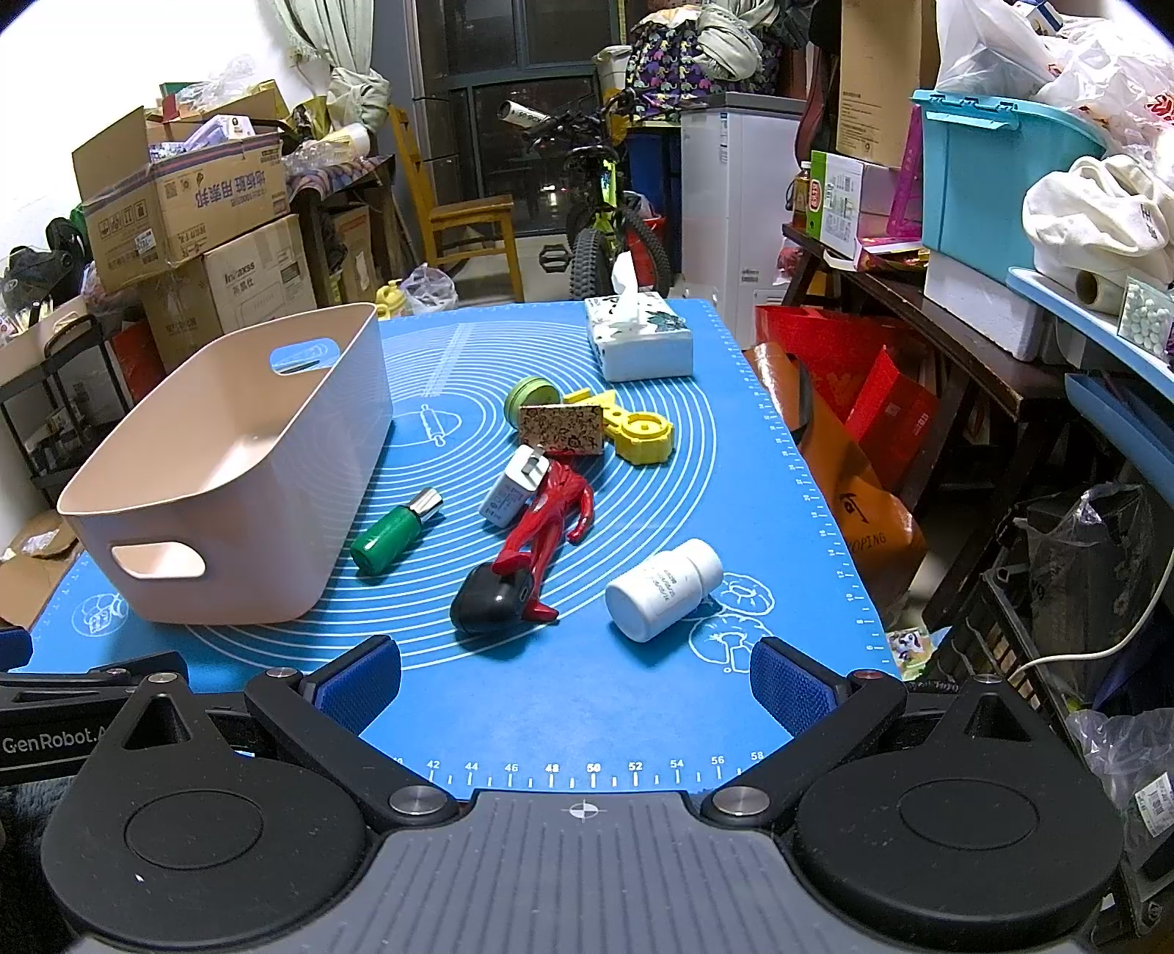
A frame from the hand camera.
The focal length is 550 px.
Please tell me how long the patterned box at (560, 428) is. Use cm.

6.2 cm

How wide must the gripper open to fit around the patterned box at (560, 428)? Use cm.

3.7 cm

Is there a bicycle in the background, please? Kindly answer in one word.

Yes

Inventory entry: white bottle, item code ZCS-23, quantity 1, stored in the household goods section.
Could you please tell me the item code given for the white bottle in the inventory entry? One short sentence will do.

The item code for the white bottle is ZCS-23.

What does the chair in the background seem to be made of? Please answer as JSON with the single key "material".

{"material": "wood"}

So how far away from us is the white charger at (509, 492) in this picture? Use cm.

35.5 cm

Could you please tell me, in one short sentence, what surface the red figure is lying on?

It is lying on a blue mat printed with white circles and markings.

